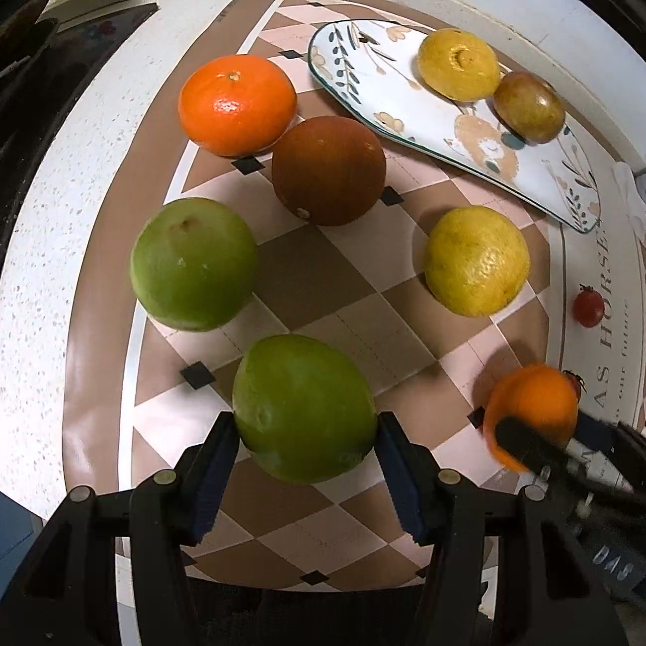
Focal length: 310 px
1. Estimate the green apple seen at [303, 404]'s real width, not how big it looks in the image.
Probably around 48 mm.
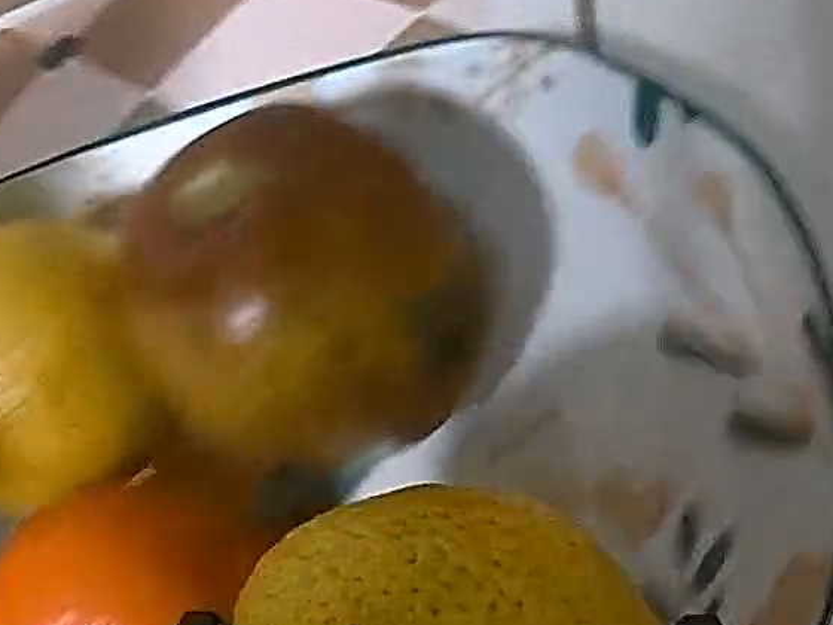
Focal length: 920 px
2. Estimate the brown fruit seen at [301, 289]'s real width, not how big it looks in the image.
Probably around 55 mm.
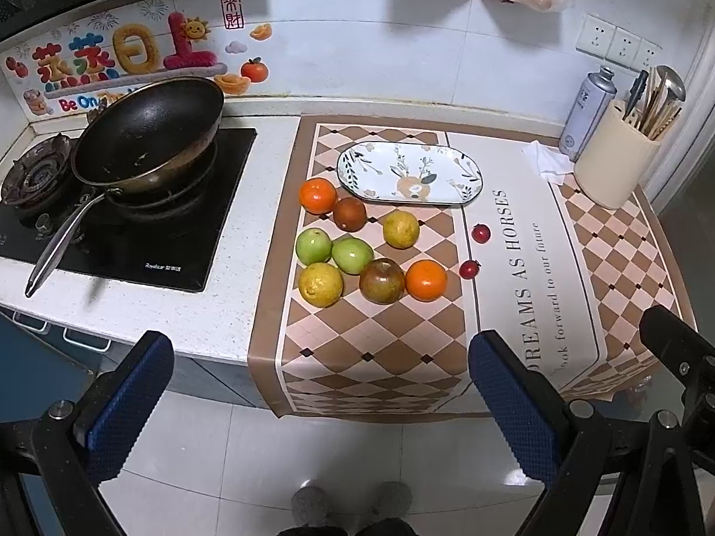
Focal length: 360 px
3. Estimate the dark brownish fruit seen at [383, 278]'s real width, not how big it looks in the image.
Probably around 62 mm.
